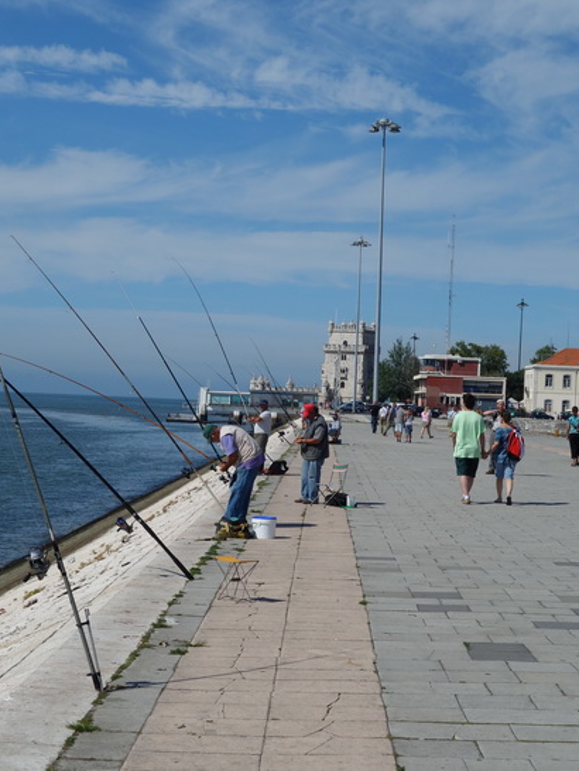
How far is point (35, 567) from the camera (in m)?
7.402
